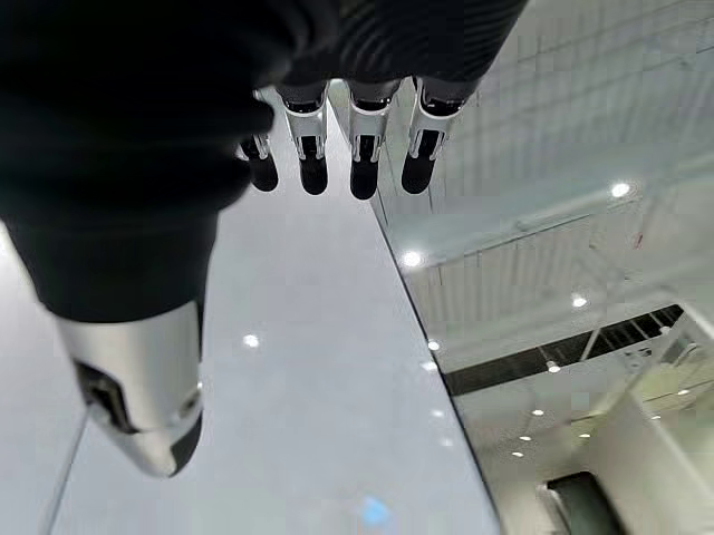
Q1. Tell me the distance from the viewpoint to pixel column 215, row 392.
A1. 25.2 inches.

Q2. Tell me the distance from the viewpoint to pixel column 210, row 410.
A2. 24.4 inches.

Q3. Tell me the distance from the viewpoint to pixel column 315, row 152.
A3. 6.6 inches.

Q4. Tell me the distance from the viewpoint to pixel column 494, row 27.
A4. 3.0 inches.

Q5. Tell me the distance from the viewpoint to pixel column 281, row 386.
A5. 24.3 inches.

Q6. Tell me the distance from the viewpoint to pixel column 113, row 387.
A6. 2.5 inches.

